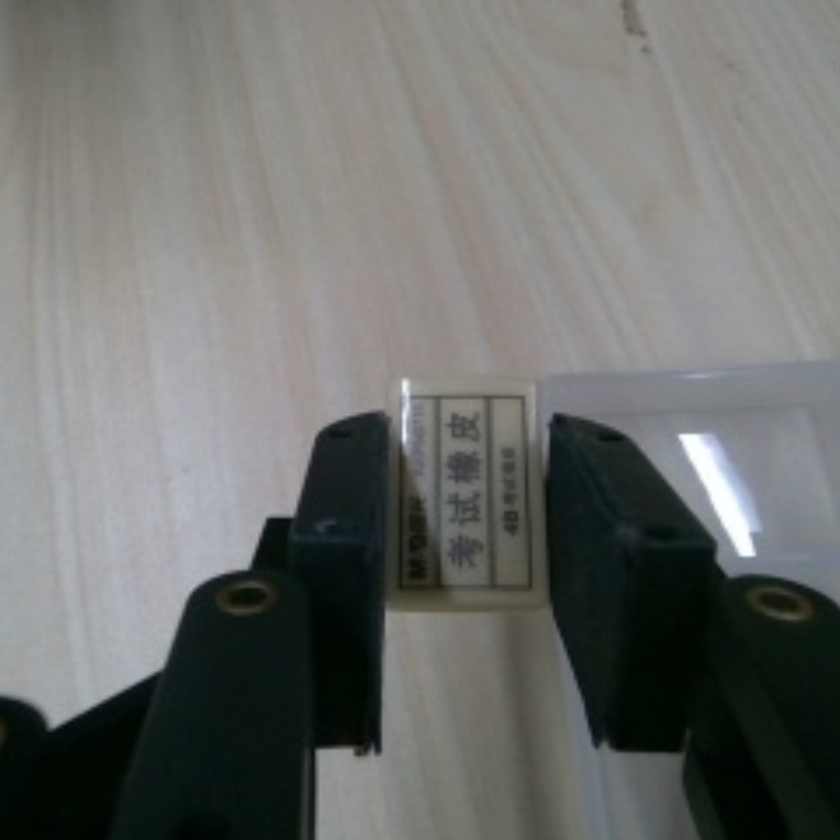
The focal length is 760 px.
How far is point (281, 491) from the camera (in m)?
0.175
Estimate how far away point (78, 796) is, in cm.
6.1
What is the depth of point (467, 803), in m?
0.150
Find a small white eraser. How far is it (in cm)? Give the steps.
Location: (467, 523)
Edge pixels: (467, 379), (467, 610)
Span in the image = 610 - 379 = 231 px
True span: about 3.1 cm
Distance from the camera = focal length * true span / span in the image = 760 * 3.1 / 231 = 10.2 cm
